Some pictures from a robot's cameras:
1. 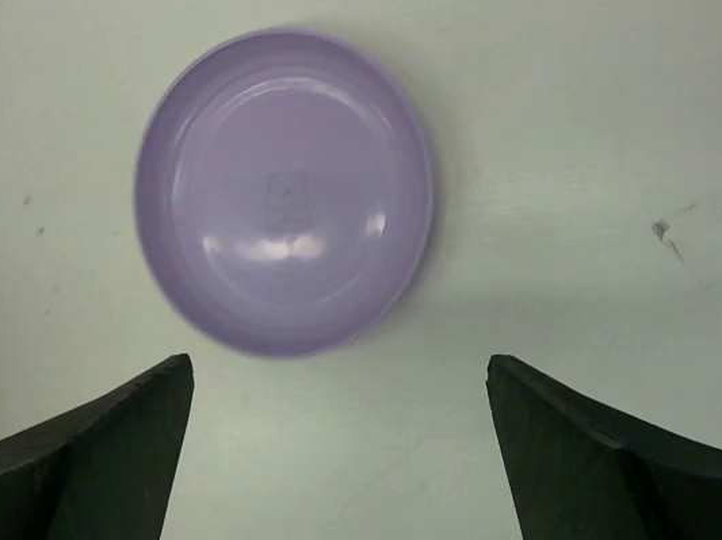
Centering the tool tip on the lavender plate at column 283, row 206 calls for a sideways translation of 35 mm left.
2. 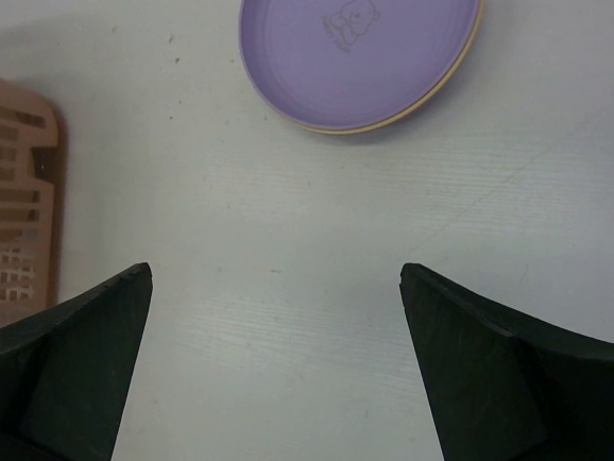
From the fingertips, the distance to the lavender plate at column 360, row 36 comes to 285 mm.
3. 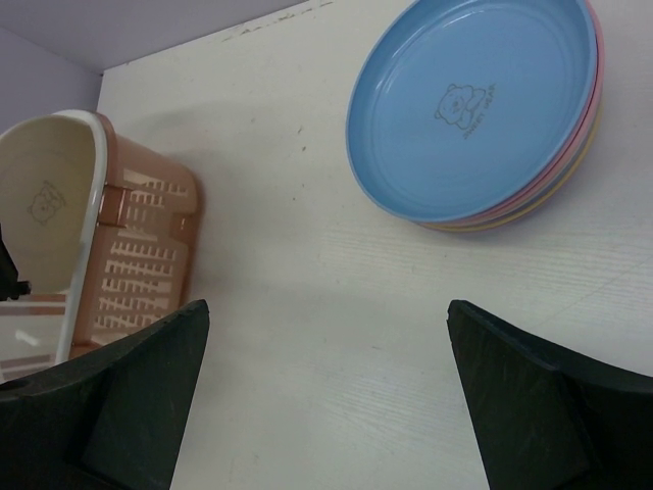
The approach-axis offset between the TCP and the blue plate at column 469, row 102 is 213 mm.
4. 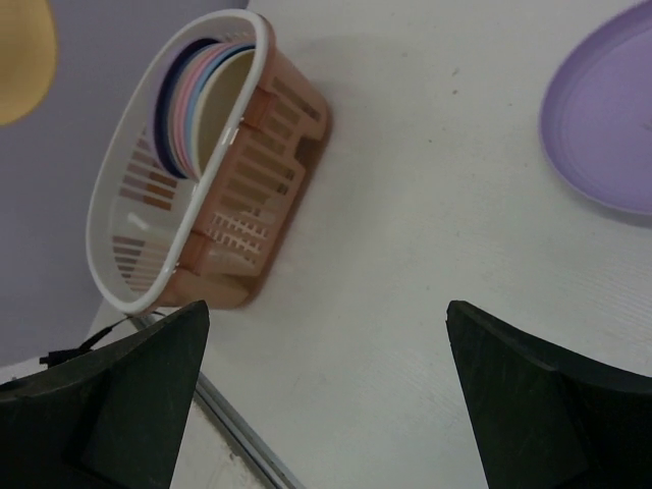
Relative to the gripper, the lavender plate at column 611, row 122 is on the right.
